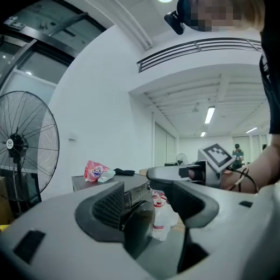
- deeper object, the machine @ 137,191 vs pixel 135,82: pixel 135,82
- 3D dist pixel 88,195 to the machine @ 137,191: 562 mm
- pixel 164,111 depth value: 2892 mm
